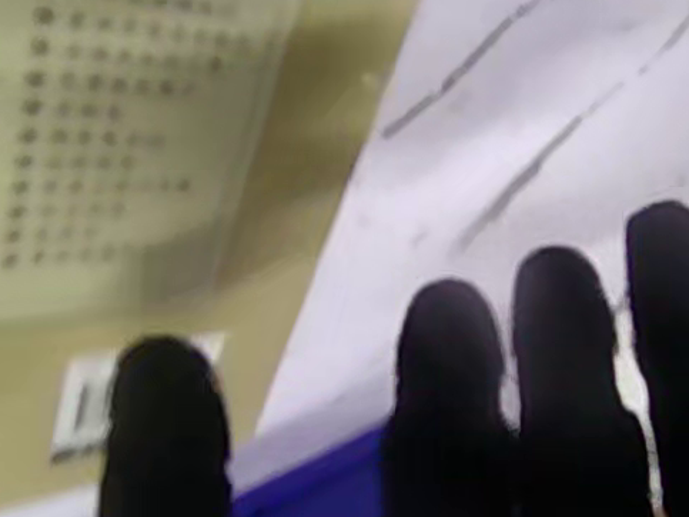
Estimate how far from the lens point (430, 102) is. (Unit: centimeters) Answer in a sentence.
Point (430, 102) lies at roughly 17.3 cm from the camera.
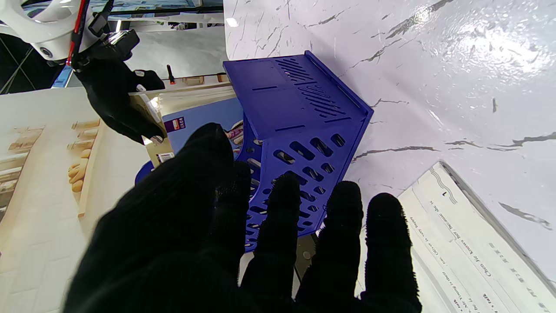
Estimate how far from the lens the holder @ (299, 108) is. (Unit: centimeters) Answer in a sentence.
The holder @ (299, 108) lies at roughly 25.6 cm from the camera.
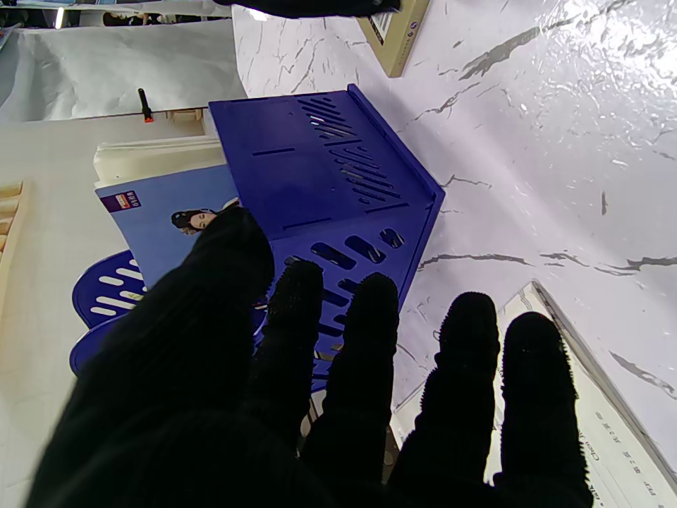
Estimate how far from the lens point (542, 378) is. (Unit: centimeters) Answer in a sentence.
Point (542, 378) lies at roughly 11.8 cm from the camera.
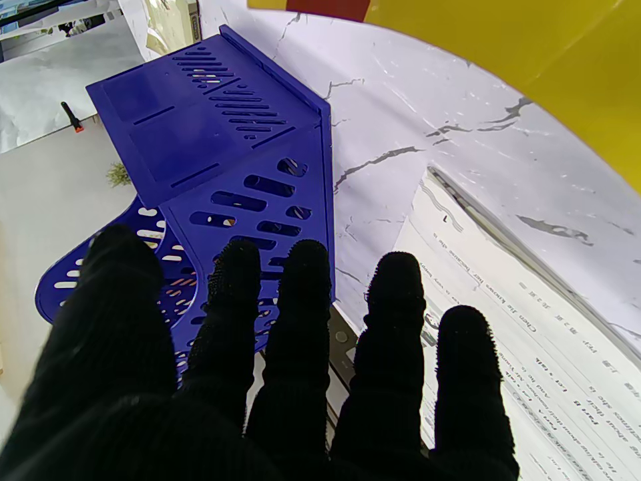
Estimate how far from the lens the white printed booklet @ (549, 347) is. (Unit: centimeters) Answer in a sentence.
The white printed booklet @ (549, 347) lies at roughly 16.7 cm from the camera.
